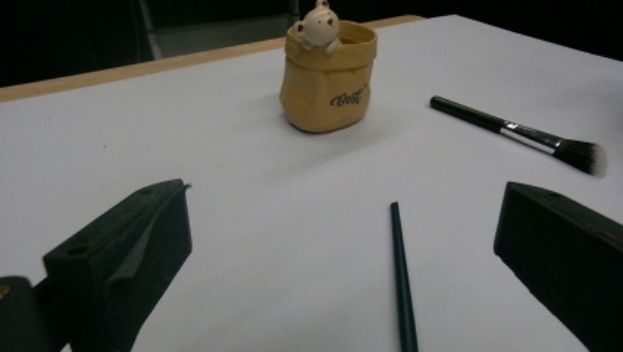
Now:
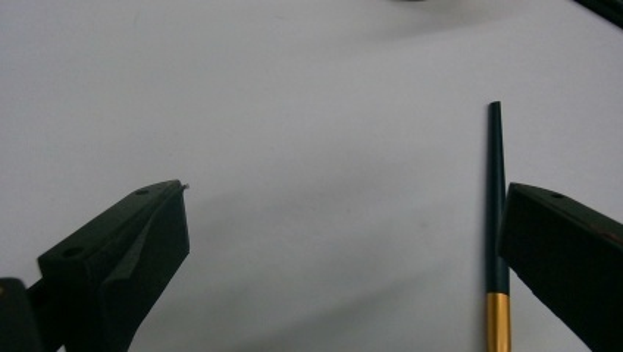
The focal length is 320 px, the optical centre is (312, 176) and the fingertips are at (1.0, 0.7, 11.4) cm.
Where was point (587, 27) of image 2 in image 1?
[459, 132]
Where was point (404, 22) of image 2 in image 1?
[317, 152]
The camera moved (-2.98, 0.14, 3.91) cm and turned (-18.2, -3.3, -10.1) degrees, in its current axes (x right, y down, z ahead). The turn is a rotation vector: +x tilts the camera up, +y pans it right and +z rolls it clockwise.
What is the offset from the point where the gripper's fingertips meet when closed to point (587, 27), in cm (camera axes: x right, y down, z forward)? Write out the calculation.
In image 1: (459, 132)
Lens distortion: small
With the camera's turn undone = (459, 132) rotated by (18.2, 3.3, 10.1) degrees = (512, 50)
Shift in x = 512 − 587 = -75 px
Pixels from centre = 512 − 312 = 200 px
Depth = (focal length × move right − pixels from centre × move ahead) / shift = (320 × (-2.98) − 200 × 3.91) / (-75) = (-953.6 − 782) / (-75) = -1735.6 / (-75) = 23.1 cm
Right of the camera ≈ 20.0 cm
Down from the camera ≈ -11.0 cm
Offset = (right, down, depth) − fingertips = (20.0, -11.0, 23.1) − (1.0, 0.7, 11.4) = (19.0, -11.7, 11.7) cm
Between the fingers? no
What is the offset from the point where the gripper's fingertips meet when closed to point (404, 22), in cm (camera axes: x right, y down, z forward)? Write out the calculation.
In image 1: (317, 152)
Lens distortion: small
With the camera's turn undone = (317, 152) rotated by (18.2, 3.3, 10.1) degrees = (351, 47)
Shift in x = 351 − 404 = -53 px
Pixels from centre = 351 − 312 = 39 px
Depth = (focal length × move right − pixels from centre × move ahead) / shift = (320 × (-2.98) − 39 × 3.91) / (-53) = (-953.6 − 152.49) / (-53) = -1106.09 / (-53) = 20.9 cm
Right of the camera ≈ 6.1 cm
Down from the camera ≈ -10.2 cm
Offset = (right, down, depth) − fingertips = (6.1, -10.2, 20.9) − (1.0, 0.7, 11.4) = (5.1, -10.9, 9.5) cm
Between the fingers? no
